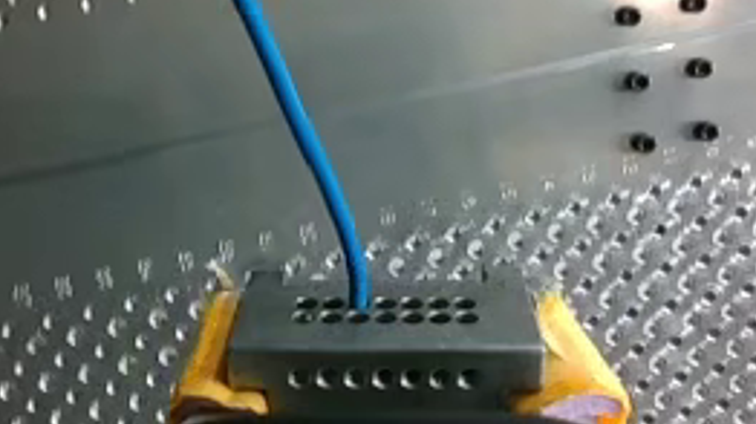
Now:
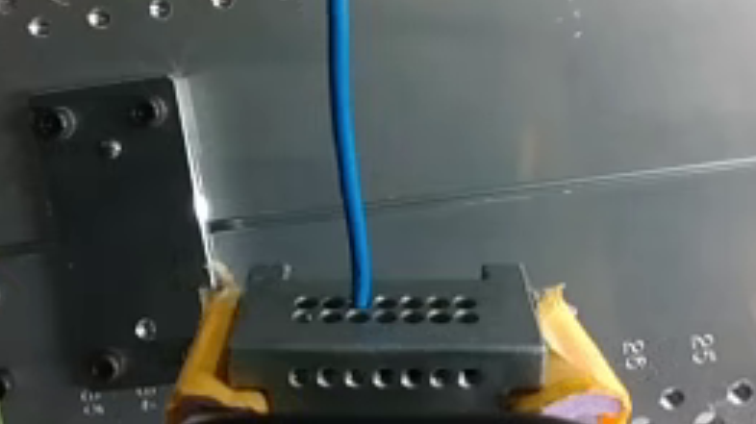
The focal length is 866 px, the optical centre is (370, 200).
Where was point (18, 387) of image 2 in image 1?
out of view
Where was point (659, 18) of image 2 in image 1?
[33, 75]
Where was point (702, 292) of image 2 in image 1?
[96, 243]
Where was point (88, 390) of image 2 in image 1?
out of view
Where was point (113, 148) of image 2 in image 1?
out of view
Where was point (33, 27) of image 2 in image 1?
out of view
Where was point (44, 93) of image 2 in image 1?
out of view
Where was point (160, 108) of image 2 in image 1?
out of view
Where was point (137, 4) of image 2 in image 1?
out of view
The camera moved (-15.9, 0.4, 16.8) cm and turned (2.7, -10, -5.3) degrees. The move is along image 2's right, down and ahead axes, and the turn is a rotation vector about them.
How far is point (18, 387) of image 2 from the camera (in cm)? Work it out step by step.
Match in image 1: out of view, so can't triangulate
Depth by eye ≈ 29.9 cm
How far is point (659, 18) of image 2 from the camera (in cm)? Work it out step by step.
Match in image 1: (33, 75)
Lens distortion: small
Corrected for the turn = (33, 75) rotated by (-2.7, 10, 5.3) degrees = (209, 99)
Parallax in x = 209 - 659 = -450 px
Pixels from centre = 209 - 370 = -161 px
Depth = (focal length * move right - pixels from centre * move ahead) / parallax = (866 * (-15.9) - (-161) * 16.8) / (-450) = (-13769.4 - (-2704.8)) / (-450) = -11064.6 / (-450) = 24.6 cm
